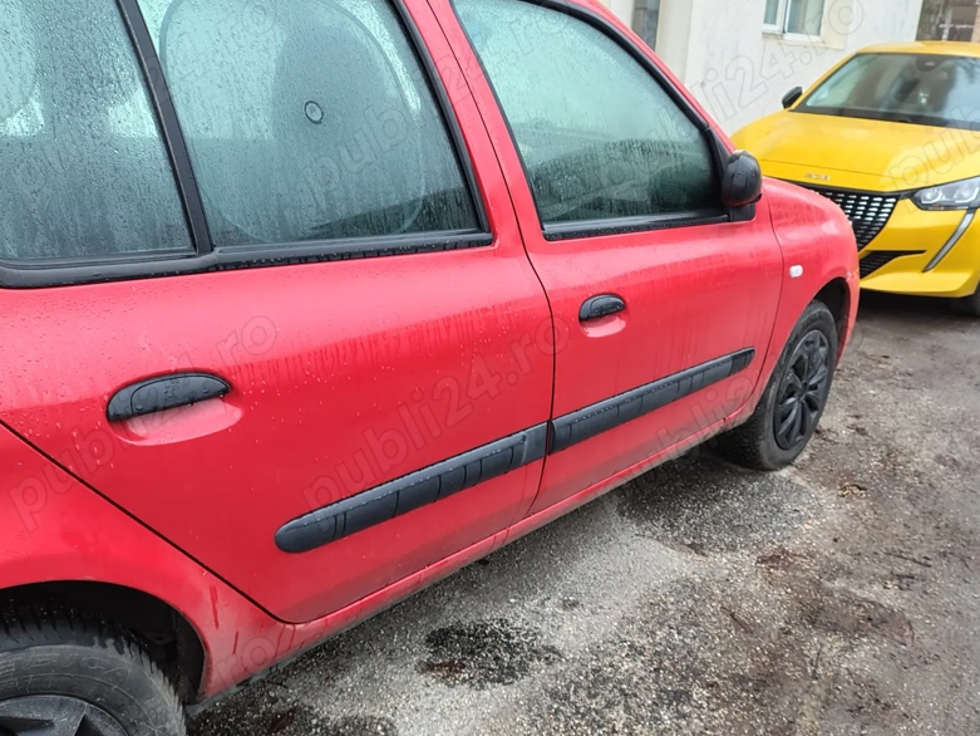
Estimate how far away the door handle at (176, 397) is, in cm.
114.4
